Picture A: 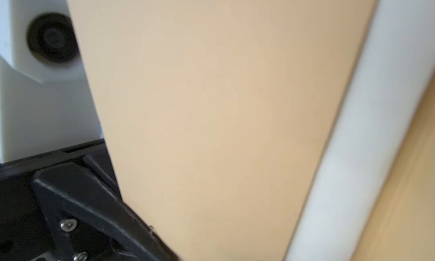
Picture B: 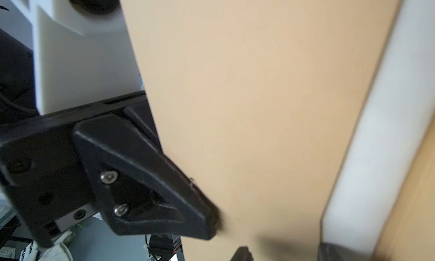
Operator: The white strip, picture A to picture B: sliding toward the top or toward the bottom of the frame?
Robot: Toward the top
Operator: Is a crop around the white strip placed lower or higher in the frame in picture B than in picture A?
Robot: Higher
